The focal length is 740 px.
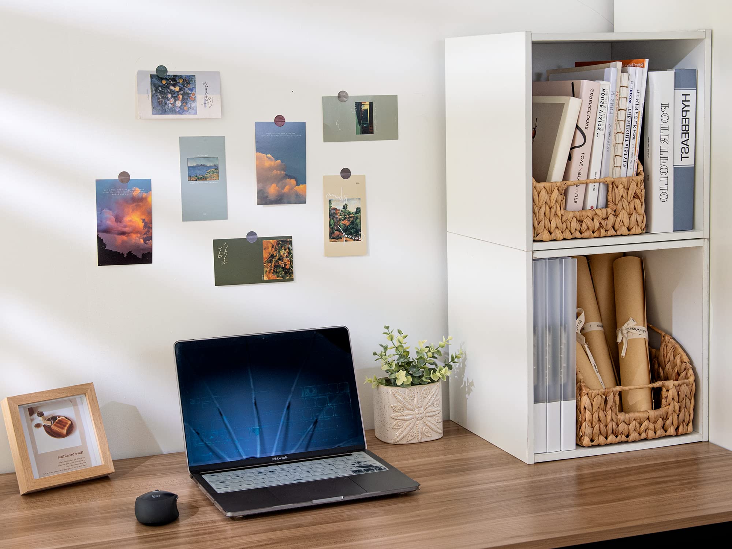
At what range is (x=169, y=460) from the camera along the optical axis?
4.64 feet

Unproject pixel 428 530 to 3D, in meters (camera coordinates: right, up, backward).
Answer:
(0.09, -0.37, -1.07)

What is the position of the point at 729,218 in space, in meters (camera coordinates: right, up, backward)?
(0.65, 0.10, -1.33)

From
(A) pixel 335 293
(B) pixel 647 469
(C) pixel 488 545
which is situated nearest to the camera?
(C) pixel 488 545

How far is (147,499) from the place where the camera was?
3.65ft

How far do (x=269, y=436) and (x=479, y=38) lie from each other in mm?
830

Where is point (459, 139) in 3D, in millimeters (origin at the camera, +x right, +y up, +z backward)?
(186, 270, -1480)

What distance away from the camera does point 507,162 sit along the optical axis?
4.33 ft

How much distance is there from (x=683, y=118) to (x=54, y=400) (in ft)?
4.08

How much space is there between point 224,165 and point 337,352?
42 centimetres

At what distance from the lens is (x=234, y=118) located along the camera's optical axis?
143 cm

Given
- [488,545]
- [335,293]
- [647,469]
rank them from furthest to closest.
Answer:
[335,293]
[647,469]
[488,545]

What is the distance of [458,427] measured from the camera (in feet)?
5.12

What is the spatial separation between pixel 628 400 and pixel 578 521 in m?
0.42

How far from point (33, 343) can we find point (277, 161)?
1.85 feet

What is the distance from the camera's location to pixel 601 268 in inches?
60.2

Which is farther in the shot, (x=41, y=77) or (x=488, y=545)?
(x=41, y=77)

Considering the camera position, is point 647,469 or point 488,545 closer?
point 488,545

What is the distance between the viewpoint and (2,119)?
4.30 feet

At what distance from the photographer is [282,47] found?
144 centimetres

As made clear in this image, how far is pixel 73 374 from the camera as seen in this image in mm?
1389

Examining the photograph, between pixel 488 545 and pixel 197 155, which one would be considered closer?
pixel 488 545

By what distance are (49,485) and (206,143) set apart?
0.67 meters
